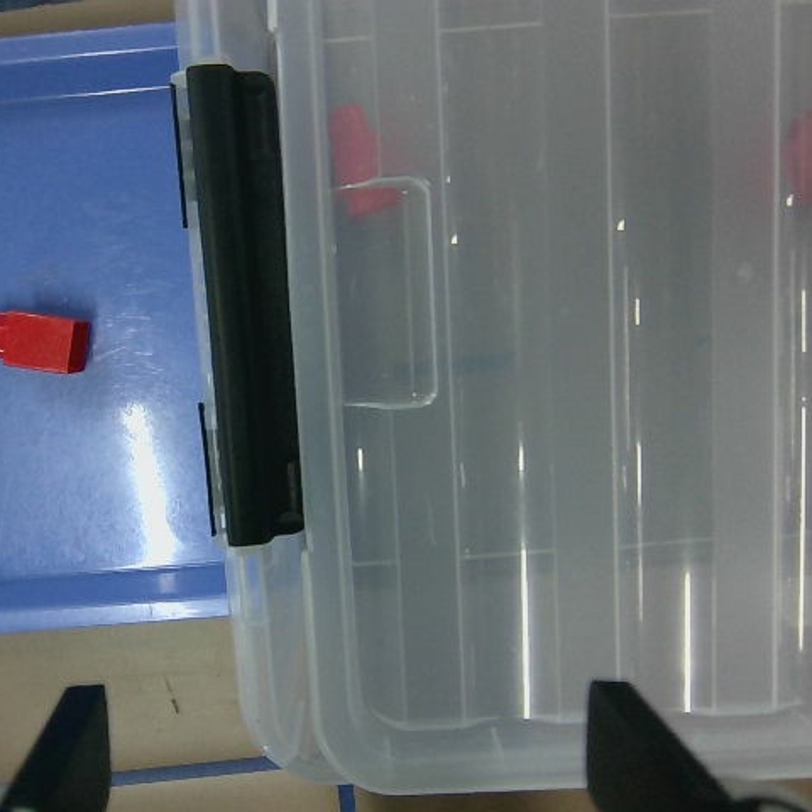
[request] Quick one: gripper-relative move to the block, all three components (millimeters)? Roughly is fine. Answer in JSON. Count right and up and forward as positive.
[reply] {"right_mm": -154, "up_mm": 67, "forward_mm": 282}
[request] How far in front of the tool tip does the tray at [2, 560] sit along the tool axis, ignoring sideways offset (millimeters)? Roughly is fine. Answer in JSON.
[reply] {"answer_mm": 311}
